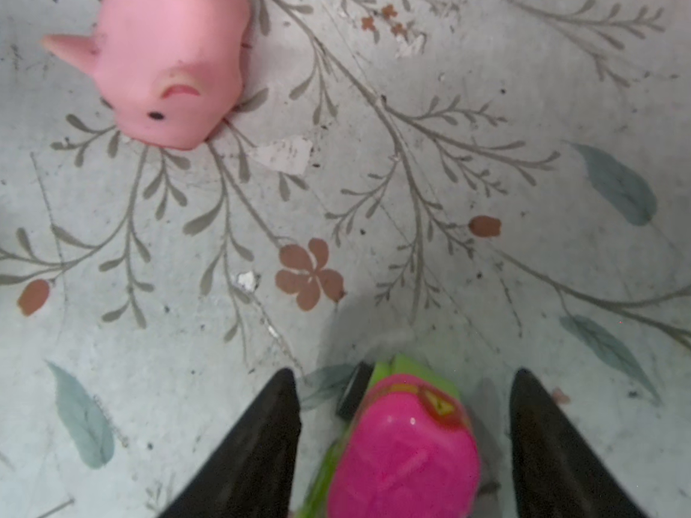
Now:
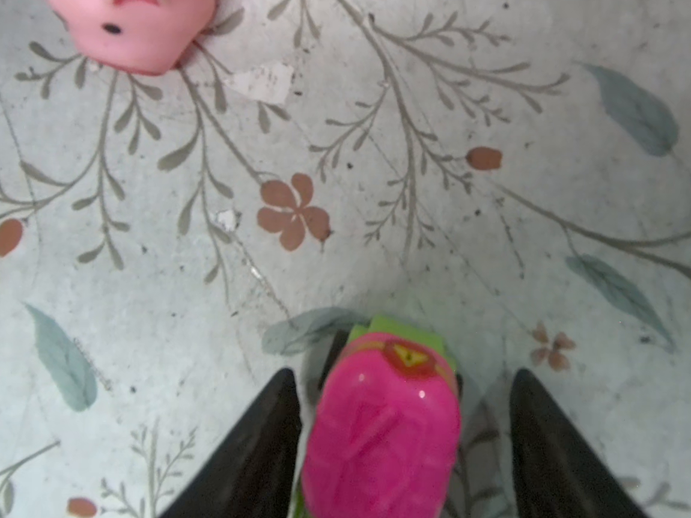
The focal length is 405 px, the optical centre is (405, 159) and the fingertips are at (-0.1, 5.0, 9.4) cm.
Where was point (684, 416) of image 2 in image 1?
[670, 467]
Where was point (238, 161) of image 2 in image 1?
[259, 226]
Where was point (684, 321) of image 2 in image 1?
[667, 376]
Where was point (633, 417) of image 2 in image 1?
[624, 468]
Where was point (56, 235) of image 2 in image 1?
[82, 295]
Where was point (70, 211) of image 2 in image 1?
[97, 272]
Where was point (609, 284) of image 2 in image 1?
[599, 342]
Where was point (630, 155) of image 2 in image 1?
[614, 225]
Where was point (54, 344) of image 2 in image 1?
[74, 401]
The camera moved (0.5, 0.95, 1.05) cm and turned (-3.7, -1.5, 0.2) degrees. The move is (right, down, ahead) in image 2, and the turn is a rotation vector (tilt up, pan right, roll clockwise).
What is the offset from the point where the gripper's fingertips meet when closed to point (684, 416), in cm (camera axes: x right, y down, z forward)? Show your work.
In image 1: (670, 467)
Lens distortion: small, but non-square pixels can throw off triangulation
Depth by eye ≈ 9.4 cm
Right of the camera ≈ 6.5 cm
Down from the camera ≈ 5.6 cm
From the fingertips = (right, down, depth) − fingertips = (6.5, 5.6, 9.4) − (-0.1, 5.0, 9.4) = (6.6, 0.6, 0.0) cm
Is that point where the fingertips would close? no
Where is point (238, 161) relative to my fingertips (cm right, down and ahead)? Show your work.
In image 1: (259, 226)
Lens distortion: small, but non-square pixels can throw off triangulation
Depth by eye ≈ 10.1 cm
Right of the camera = (x − centre x) × depth / focal length = (238 − 405) × 10.1 / 405 = -4.2 cm
Down from the camera = (y − centre y) × depth / focal length = (161 − 159) × 10.1 / 405 = 0.0 cm
From the fingertips = (right, down, depth) − fingertips = (-4.2, 0.0, 10.1) − (-0.1, 5.0, 9.4) = (-4.1, -5.0, 0.7) cm
Is that point where the fingertips would close? no
